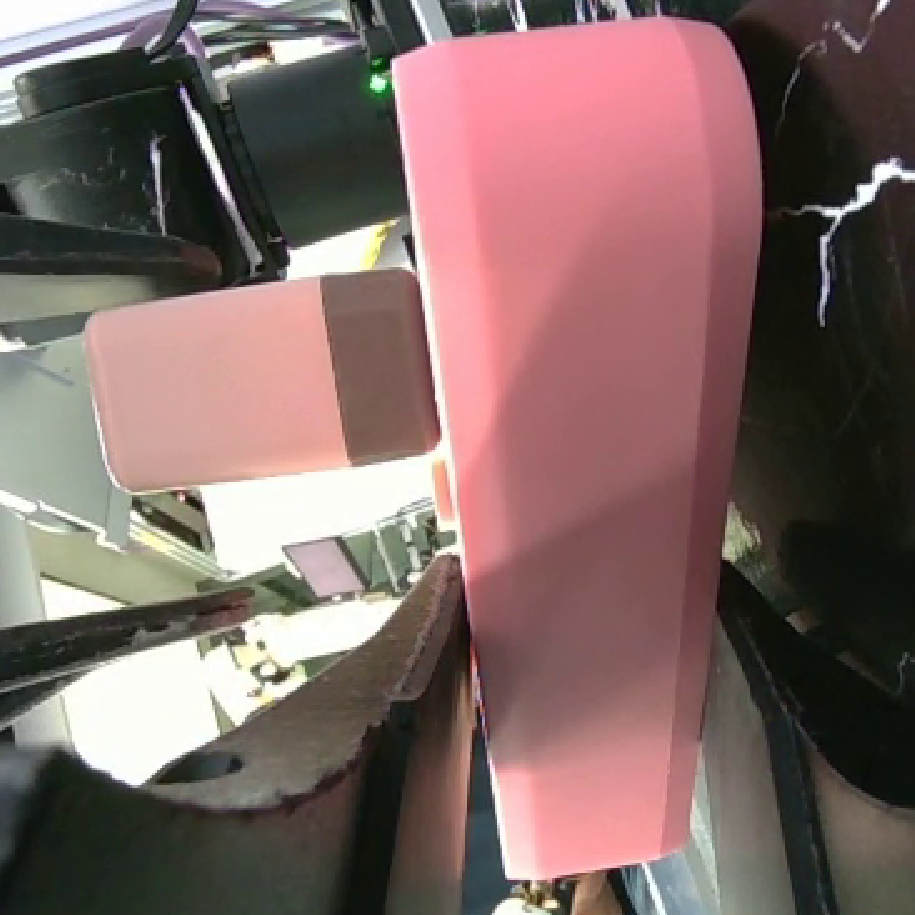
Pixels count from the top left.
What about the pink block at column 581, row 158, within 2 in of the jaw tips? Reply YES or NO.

NO

